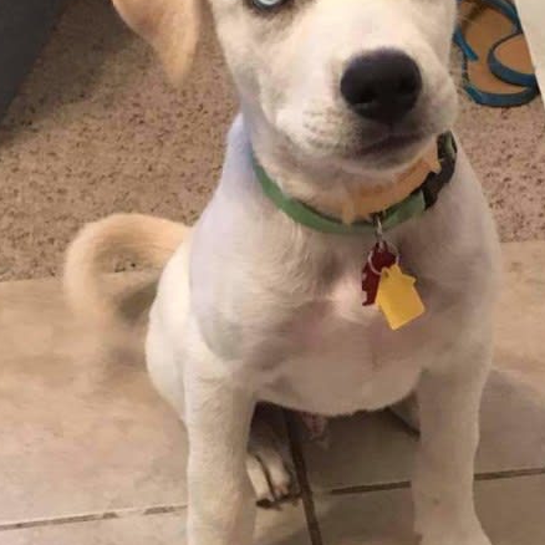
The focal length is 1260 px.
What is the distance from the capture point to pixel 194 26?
3.08 ft

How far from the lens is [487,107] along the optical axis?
6.52 feet

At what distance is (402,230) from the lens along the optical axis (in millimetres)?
1013

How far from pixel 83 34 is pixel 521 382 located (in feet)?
3.74

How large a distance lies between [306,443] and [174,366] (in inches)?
8.9

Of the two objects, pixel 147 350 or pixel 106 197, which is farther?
pixel 106 197

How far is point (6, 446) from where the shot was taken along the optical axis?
4.57 feet

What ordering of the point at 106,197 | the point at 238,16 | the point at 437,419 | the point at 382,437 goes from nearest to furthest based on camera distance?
1. the point at 238,16
2. the point at 437,419
3. the point at 382,437
4. the point at 106,197

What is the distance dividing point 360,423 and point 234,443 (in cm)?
33

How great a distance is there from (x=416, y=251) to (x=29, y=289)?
2.44ft

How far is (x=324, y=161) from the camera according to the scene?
886 millimetres

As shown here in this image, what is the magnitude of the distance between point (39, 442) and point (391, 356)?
512 millimetres

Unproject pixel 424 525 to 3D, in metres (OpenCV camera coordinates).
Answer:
(0.15, 0.24, 1.20)

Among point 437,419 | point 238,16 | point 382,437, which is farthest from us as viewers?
point 382,437

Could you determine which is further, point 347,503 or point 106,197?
point 106,197

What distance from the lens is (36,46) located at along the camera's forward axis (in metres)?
2.18

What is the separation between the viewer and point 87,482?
1.35m

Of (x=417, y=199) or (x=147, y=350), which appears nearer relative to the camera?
(x=417, y=199)

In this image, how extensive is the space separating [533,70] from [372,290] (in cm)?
114

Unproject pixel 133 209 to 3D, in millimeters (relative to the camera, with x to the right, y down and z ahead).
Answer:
(-196, -89, 1788)

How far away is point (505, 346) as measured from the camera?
4.93 feet

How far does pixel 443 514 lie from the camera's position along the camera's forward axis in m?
1.18

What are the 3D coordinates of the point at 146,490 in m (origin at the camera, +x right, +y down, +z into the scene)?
(-0.13, 0.23, 1.34)
